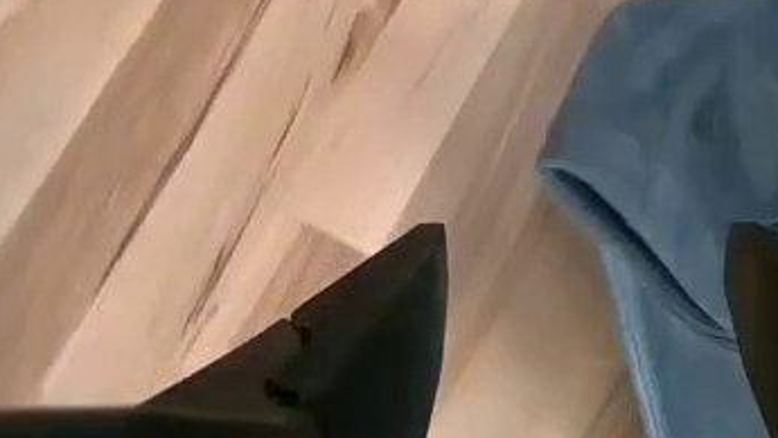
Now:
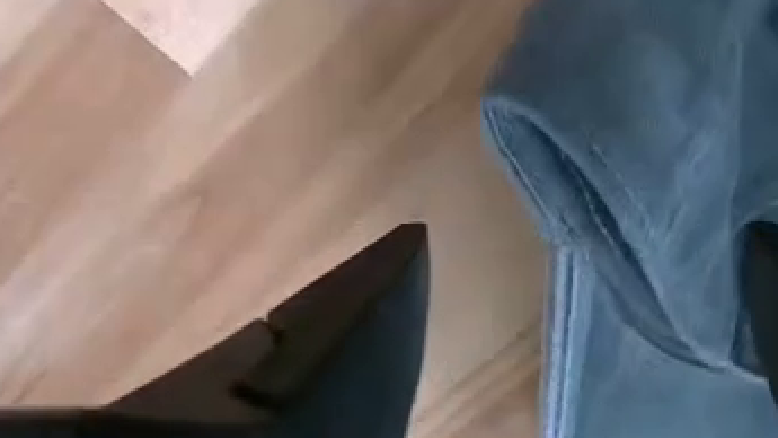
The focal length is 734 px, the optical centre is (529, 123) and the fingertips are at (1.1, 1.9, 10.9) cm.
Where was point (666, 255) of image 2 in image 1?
[666, 244]
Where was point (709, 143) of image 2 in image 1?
[666, 177]
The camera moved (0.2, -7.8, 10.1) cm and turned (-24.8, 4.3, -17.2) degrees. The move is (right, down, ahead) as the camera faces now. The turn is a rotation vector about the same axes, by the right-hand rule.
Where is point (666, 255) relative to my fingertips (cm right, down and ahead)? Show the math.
In image 1: (666, 244)
Lens distortion: small
Without the rotation = (666, 244) rotated by (24.8, -4.3, 17.2) degrees = (617, -47)
Disparity in y = -47 - 255 = -302 px
Pixels from centre = -47 - 123 = -170 px
Depth = (focal length · move down - pixels from centre · move ahead) / disparity = (734 · (-7.8) - (-170) · 10.1) / (-302) = (-5725.2 - (-1717)) / (-302) = -4008.2 / (-302) = 13.3 cm
Right of the camera = (x - centre x) · depth / focal length = (666 - 529) · 13.3 / 734 = 2.5 cm
Down from the camera = (y - centre y) · depth / focal length = (255 - 123) · 13.3 / 734 = 2.4 cm
From the fingertips = (right, down, depth) - fingertips = (2.5, 2.4, 13.3) - (1.1, 1.9, 10.9) = (1.4, 0.5, 2.4) cm
Is that point where the fingertips would close? no
